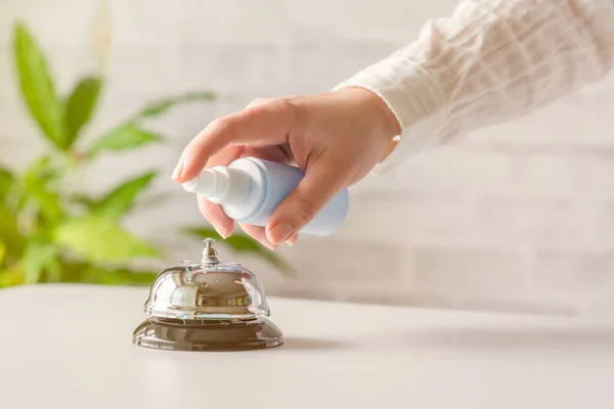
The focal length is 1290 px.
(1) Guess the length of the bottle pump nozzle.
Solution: About 4 centimetres.
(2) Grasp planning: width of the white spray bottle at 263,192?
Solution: About 4 centimetres.
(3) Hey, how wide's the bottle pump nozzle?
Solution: About 2 centimetres.
